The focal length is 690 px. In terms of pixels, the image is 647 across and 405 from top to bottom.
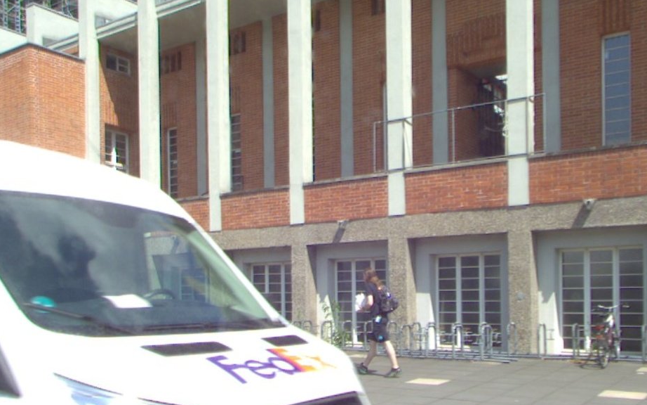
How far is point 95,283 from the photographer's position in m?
4.72

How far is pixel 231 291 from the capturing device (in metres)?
4.16

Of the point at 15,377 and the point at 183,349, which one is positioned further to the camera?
the point at 183,349

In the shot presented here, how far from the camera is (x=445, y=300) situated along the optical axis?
16724 mm

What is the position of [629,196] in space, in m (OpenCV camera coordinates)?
(6.03, -0.07, 13.91)

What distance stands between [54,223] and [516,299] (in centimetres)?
1268

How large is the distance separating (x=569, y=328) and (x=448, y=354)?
9.28 ft

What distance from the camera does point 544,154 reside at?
14.9m

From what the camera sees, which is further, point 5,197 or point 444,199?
point 444,199

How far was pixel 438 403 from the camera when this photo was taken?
29.5 feet

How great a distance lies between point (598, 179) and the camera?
46.8 feet

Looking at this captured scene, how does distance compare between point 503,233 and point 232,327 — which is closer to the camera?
point 232,327

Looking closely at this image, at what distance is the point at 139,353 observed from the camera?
268 centimetres

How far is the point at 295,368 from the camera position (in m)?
3.03

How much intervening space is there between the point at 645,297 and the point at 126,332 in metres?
13.4

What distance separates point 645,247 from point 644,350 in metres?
2.39

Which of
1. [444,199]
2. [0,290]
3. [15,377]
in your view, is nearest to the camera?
[15,377]

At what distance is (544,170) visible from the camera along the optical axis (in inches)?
586

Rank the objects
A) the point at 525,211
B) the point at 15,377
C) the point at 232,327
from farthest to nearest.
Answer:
1. the point at 525,211
2. the point at 232,327
3. the point at 15,377

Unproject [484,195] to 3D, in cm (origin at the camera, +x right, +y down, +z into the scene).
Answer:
(358, -12, 1557)

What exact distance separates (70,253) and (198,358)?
1986 mm

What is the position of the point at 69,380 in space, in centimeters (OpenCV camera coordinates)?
(-94, 63, 246)

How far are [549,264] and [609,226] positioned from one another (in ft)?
5.08
